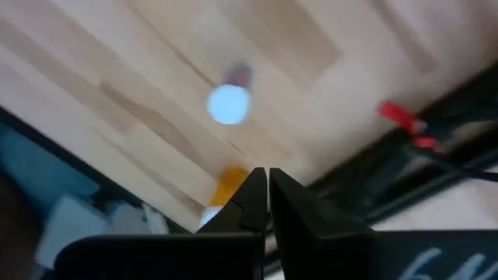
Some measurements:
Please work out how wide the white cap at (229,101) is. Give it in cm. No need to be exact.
3 centimeters
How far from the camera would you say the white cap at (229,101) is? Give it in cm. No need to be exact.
16 centimeters
